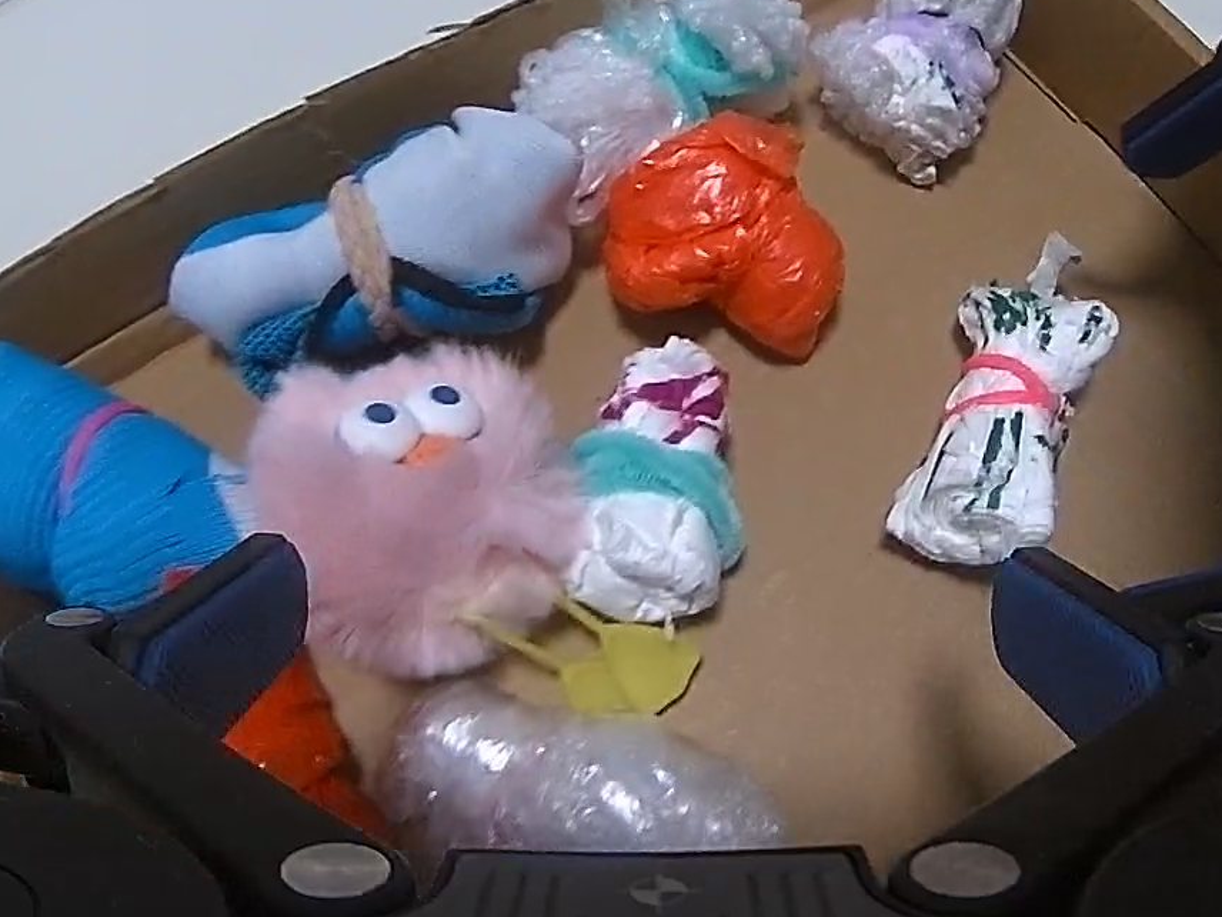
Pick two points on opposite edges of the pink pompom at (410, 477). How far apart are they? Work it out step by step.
Actual span ≈ 6.2 cm
Endpoints: (381, 365), (461, 670)
Apparent span = √((461 - 381)² + (670 - 365)²) = 315 px
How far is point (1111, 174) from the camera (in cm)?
27.6
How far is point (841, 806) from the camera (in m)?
0.202
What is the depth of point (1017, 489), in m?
0.202
